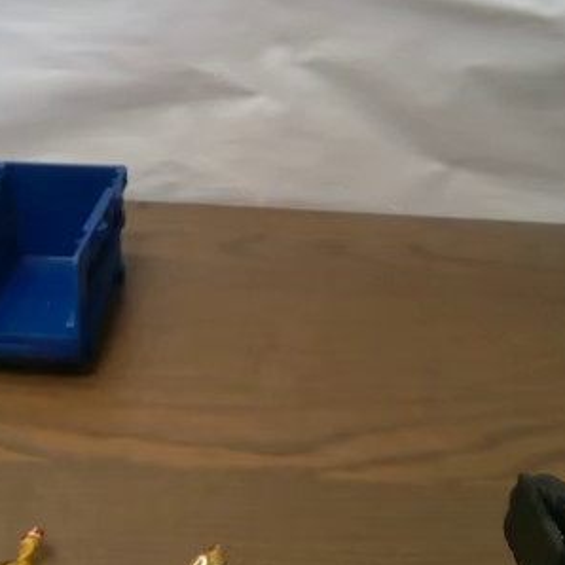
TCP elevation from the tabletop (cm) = 17
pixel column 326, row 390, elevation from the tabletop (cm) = 0
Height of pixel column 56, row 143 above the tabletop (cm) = 6
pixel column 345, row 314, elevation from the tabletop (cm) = 0
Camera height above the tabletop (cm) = 25
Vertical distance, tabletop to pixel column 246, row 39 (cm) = 16
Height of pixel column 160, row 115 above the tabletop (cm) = 9
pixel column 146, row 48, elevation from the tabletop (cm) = 15
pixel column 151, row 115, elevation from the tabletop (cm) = 9
